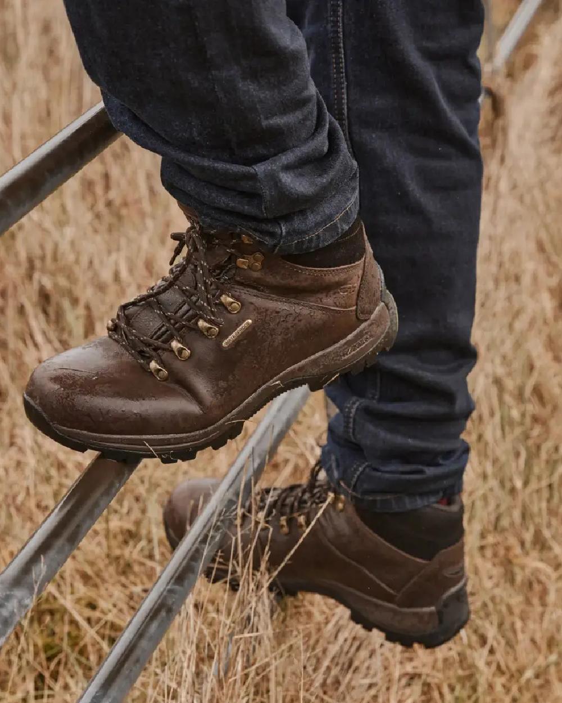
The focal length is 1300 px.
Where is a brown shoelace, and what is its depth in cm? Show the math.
Location: (190, 293)
Endpoints: (137, 360), (228, 233)
Apparent span = √((228 − 137)² + (360 − 233)²) = 156 px
True span ≈ 12.1 cm
Depth = focal length × true span ÷ apparent span = 1300 × 12.1 ÷ 156 = 100.8 cm
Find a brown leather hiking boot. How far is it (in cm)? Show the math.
Location: (212, 349)
Endpoints: (32, 419), (381, 279)
Apparent span = √((381 − 32)² + (419 − 279)²) = 376 px
True span ≈ 29.0 cm
Depth = focal length × true span ÷ apparent span = 1300 × 29.0 ÷ 376 = 100.3 cm
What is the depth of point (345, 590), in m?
1.320
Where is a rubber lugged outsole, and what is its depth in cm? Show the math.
Location: (236, 423)
Endpoints: (59, 443), (391, 345)
Apparent span = √((391 − 59)² + (443 − 345)²) = 346 px
True span ≈ 27.1 cm
Depth = focal length × true span ÷ apparent span = 1300 × 27.1 ÷ 346 = 101.8 cm
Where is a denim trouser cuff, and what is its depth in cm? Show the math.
Location: (372, 483)
Endpoints: (326, 474), (459, 492)
Apparent span = √((459 − 326)² + (492 − 474)²) = 134 px
True span ≈ 12.8 cm
Depth = focal length × true span ÷ apparent span = 1300 × 12.8 ÷ 134 = 124.2 cm
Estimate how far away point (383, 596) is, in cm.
130.6
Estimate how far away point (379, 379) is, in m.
1.172
